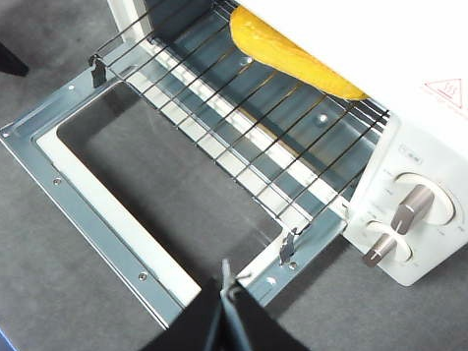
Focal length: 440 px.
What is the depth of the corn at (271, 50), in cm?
35.8
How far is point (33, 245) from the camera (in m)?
0.420
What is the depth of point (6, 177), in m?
0.450
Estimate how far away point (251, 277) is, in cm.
36.3
